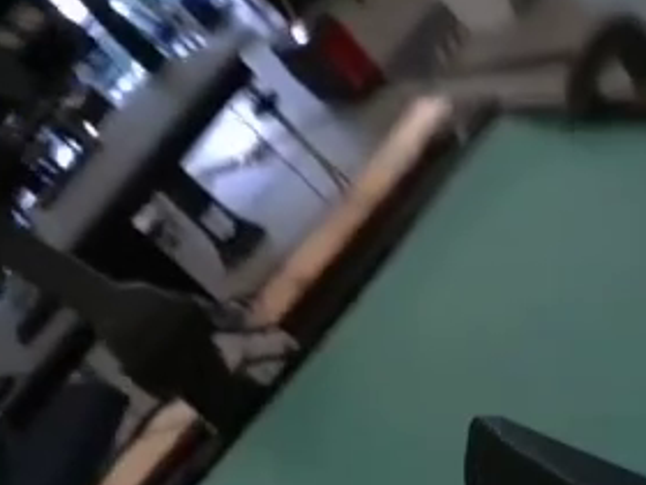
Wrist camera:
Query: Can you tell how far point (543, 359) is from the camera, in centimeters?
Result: 51.1
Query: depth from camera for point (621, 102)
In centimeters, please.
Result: 62.6
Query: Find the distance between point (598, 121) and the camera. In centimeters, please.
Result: 64.6
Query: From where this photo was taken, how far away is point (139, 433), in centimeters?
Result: 79.9
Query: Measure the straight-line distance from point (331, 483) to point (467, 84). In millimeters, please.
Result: 2417
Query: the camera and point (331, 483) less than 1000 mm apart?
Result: yes
